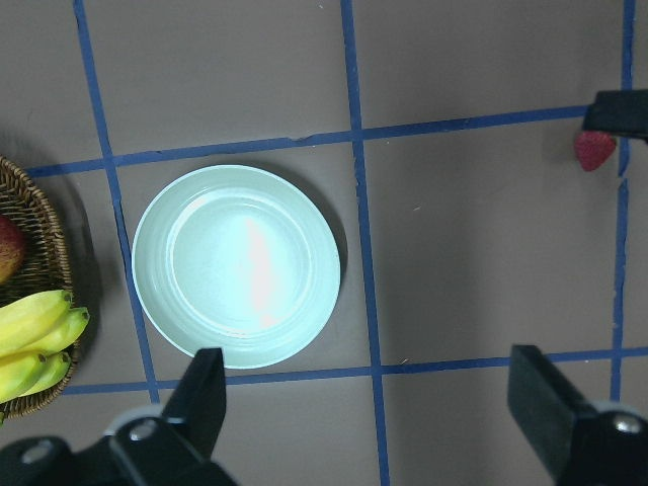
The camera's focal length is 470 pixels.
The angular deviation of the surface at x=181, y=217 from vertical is 72°.
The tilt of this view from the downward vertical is 13°.
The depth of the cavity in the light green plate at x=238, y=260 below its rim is 1.8 cm.
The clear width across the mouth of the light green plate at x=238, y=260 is 18.5 cm.
